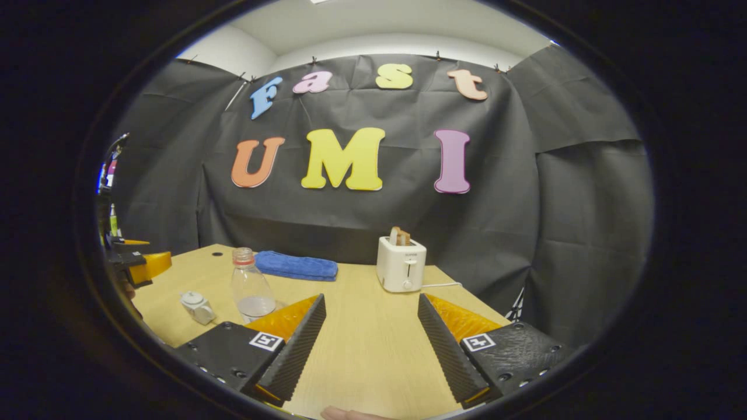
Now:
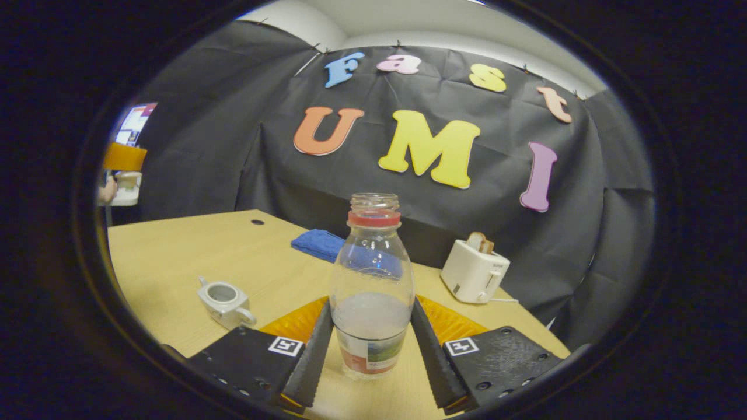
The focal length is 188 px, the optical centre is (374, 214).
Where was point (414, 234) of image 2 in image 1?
[347, 239]
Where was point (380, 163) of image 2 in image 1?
[303, 183]
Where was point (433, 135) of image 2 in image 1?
[342, 148]
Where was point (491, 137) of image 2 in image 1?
[398, 136]
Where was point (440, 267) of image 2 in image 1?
[375, 263]
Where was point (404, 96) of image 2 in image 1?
[315, 116]
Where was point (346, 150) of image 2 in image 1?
[274, 177]
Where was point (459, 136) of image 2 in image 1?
[365, 143]
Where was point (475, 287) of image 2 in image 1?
[396, 278]
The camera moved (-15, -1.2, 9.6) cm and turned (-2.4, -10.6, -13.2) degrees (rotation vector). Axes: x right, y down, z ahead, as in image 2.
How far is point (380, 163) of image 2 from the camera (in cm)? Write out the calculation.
Match in image 1: (303, 183)
Lens distortion: too large to triangulate
Depth ≈ 72.3 cm
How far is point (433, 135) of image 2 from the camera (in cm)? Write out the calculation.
Match in image 1: (342, 148)
Lens distortion: too large to triangulate
Depth ≈ 65.7 cm
